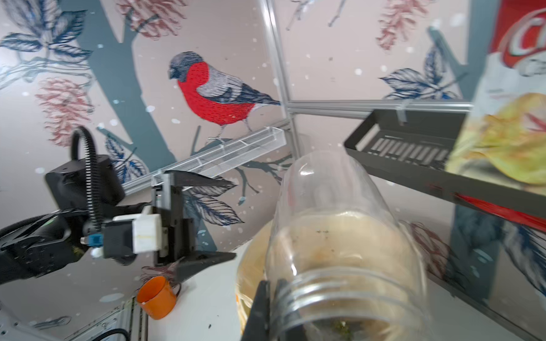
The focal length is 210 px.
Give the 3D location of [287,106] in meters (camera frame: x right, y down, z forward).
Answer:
(0.057, -0.231, 0.814)

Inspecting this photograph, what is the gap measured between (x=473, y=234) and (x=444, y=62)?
346 mm

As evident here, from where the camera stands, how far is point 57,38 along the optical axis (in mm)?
511

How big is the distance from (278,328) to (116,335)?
0.835 meters

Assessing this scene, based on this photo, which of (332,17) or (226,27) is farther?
(226,27)

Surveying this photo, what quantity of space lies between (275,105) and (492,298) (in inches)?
30.90

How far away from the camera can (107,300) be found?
708 millimetres

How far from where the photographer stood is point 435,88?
1.377 ft

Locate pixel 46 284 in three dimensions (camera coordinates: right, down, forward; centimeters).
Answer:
(-67.7, 31.6, 61.7)

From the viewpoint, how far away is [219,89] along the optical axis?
2.363ft

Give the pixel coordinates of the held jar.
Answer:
(337, 229)

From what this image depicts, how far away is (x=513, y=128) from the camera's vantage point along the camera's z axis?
0.871 ft

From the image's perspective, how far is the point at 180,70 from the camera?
651mm

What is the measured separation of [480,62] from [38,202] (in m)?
1.049

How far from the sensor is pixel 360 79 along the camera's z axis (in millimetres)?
550

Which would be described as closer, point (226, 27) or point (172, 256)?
point (172, 256)

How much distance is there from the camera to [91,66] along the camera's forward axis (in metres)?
0.553

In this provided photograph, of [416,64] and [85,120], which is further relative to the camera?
[85,120]
